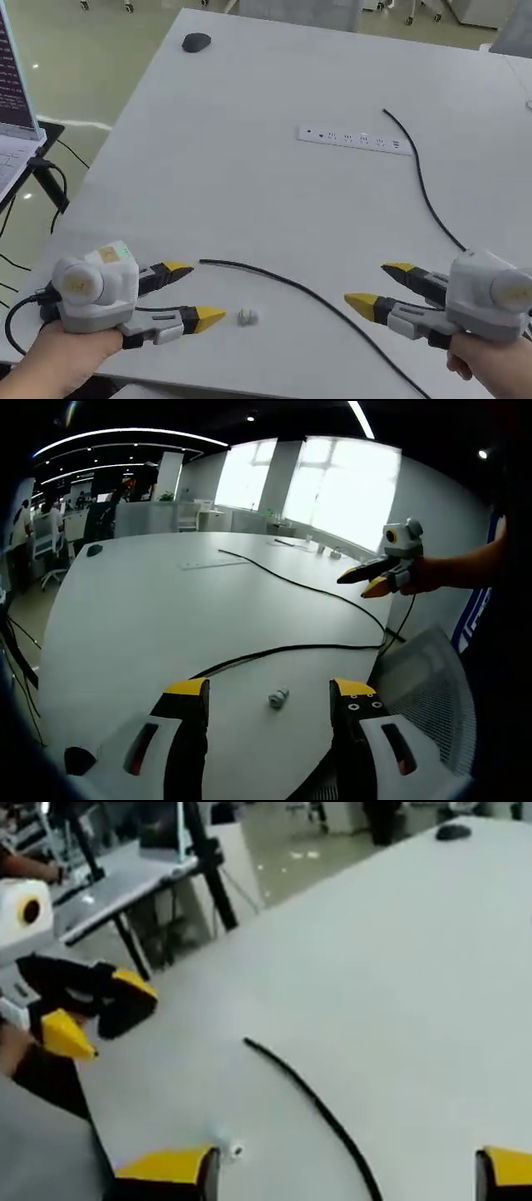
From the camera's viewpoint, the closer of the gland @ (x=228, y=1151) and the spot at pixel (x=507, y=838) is the gland @ (x=228, y=1151).
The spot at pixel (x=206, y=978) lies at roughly 22.5 inches from the camera.
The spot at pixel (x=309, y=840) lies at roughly 167.8 inches from the camera.
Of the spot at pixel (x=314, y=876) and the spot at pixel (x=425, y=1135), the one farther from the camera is the spot at pixel (x=314, y=876).
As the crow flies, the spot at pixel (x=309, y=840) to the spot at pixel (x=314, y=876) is 57.3 inches.
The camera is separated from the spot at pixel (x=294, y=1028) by 16.3 inches.
